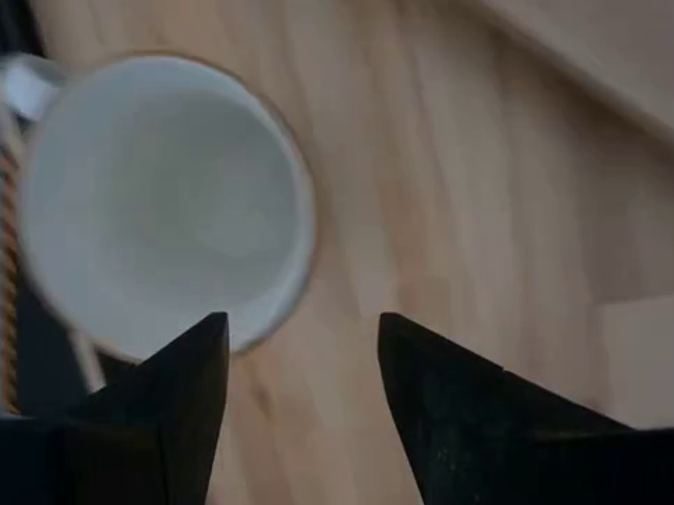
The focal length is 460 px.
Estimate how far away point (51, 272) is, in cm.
23.5
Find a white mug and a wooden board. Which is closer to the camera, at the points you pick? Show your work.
White mug: pixel (166, 202), depth ≈ 24.3 cm
Wooden board: pixel (638, 46), depth ≈ 15.7 cm
Compare the depths: 15.7 < 24.3
Closer: wooden board
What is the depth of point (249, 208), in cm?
23.6
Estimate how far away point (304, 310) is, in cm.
24.2
